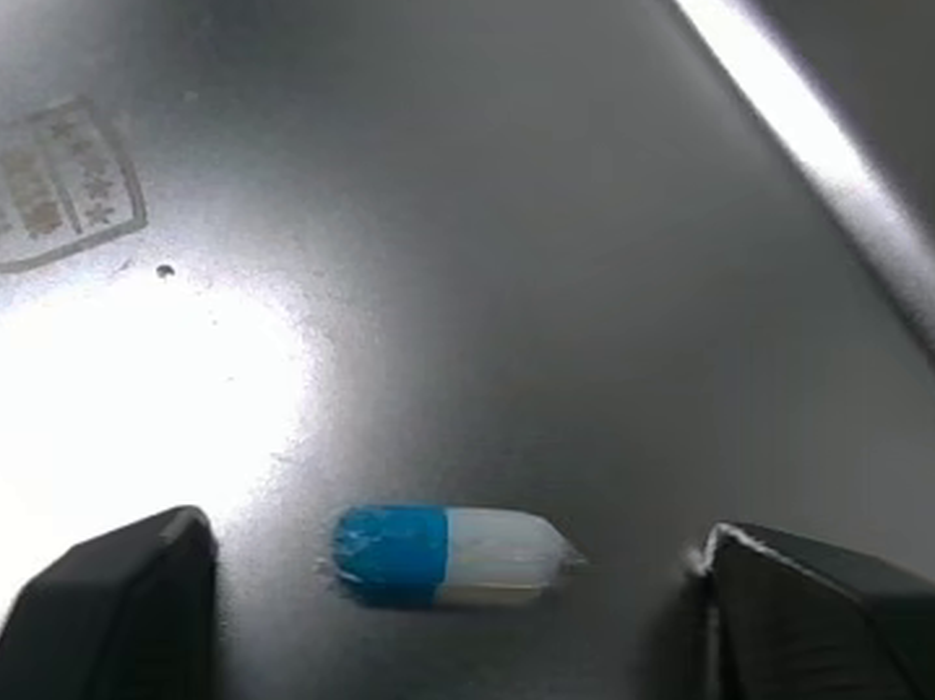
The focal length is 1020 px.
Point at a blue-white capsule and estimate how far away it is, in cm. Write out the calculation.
Position in the image: (399, 552)
Opposite edges: (334, 555), (576, 555)
Size in the image = 576 - 334 = 242 px
True size ≈ 2.5 cm
Distance = focal length × true size / size in the image = 1020 × 2.5 / 242 = 10.5 cm
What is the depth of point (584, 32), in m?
0.129
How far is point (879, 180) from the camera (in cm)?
12.2
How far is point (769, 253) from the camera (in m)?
0.121
